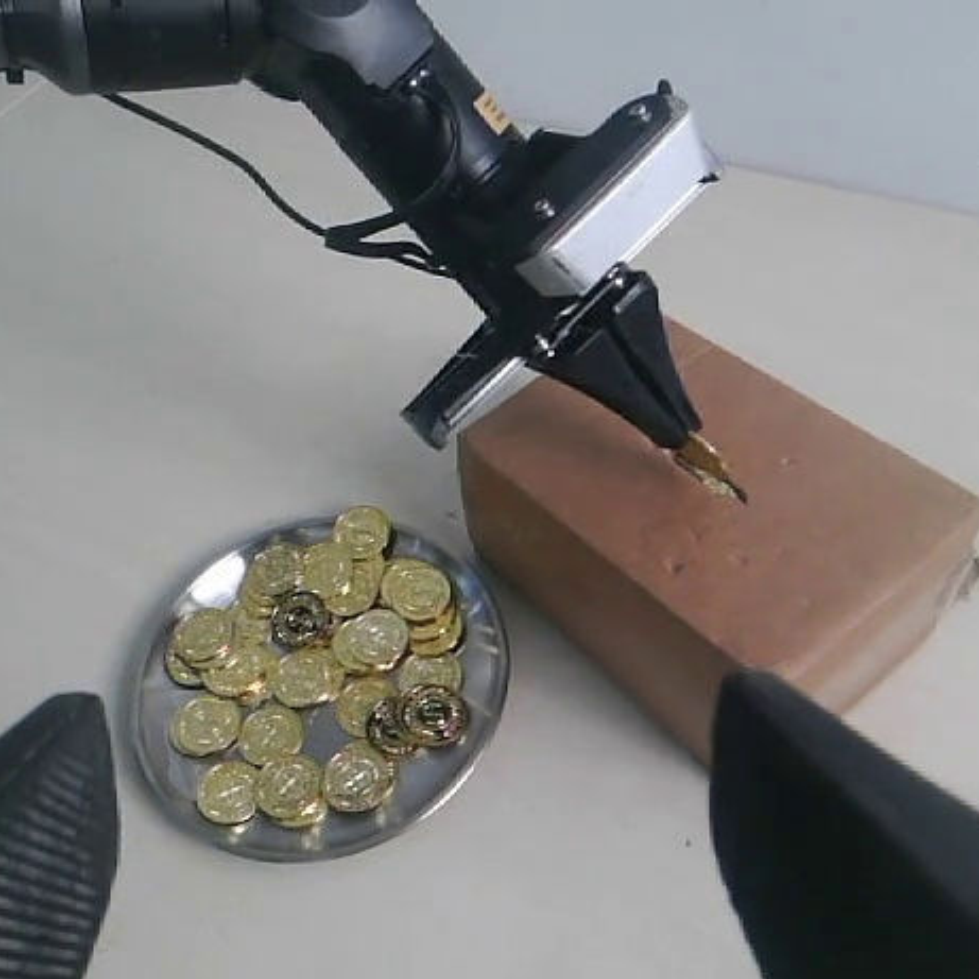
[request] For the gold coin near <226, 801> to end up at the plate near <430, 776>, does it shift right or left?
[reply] right
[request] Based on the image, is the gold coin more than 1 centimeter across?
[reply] yes
